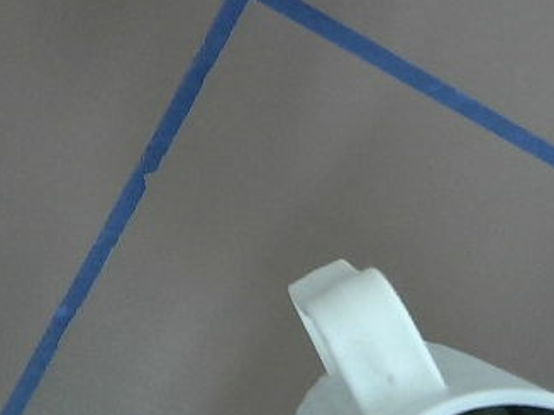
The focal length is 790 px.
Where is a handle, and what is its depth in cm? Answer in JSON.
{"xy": [353, 314], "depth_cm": 16.4}
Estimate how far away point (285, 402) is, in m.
0.444
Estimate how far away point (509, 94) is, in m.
0.403
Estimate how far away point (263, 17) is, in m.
0.363
